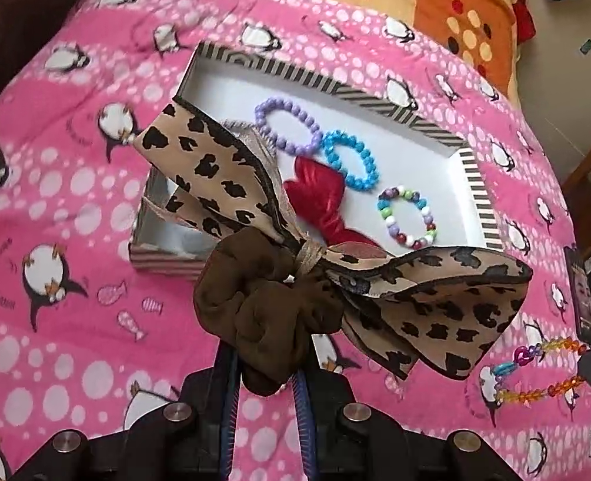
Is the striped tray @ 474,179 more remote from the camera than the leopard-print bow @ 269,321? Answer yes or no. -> Yes
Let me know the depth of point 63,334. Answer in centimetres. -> The distance between the camera and point 63,334 comes out to 18.2 cm.
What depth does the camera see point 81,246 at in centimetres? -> The camera sees point 81,246 at a depth of 21.2 cm.
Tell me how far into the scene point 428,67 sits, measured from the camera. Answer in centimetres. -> The distance between the camera and point 428,67 comes out to 48.7 cm.
